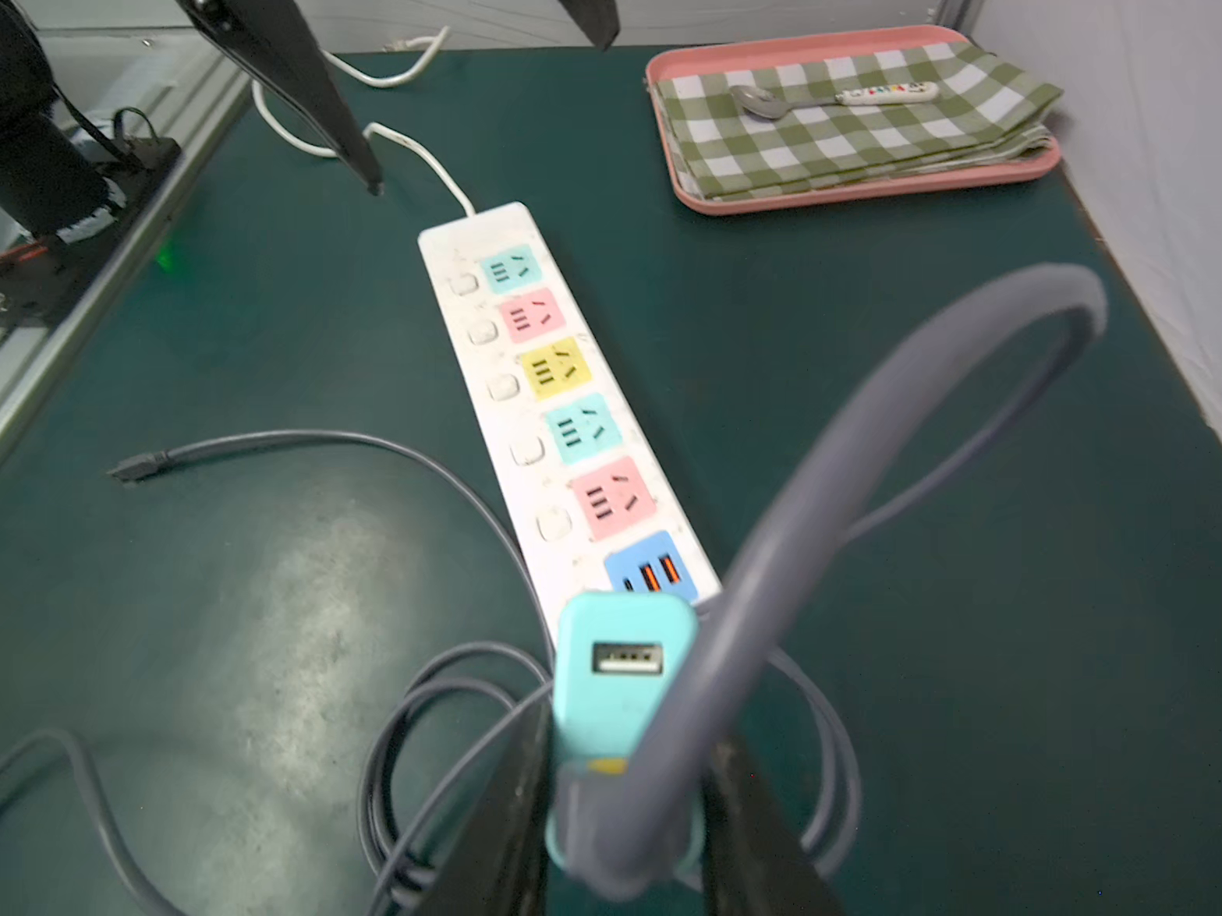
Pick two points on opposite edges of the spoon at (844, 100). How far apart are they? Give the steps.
True span ≈ 18.5 cm
Opposite edges: (736, 102), (933, 100)
Span in the image = √((933 - 736)² + (102 - 100)²) = 197 px
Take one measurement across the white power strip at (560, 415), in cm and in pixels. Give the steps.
True span ≈ 7.9 cm
Opposite edges: (485, 441), (622, 395)
Span in the image = √((622 - 485)² + (441 - 395)²) = 145 px
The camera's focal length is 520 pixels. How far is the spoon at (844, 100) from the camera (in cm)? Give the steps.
Distance = focal length · true span / span in the image = 520 · 18.5 / 197 = 48.8 cm
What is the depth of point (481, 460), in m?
0.312
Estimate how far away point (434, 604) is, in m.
0.270
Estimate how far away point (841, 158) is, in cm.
44.3
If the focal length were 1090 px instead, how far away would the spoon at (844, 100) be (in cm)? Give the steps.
Distance = focal length · true span / span in the image = 1090 · 18.5 / 197 = 102.4 cm
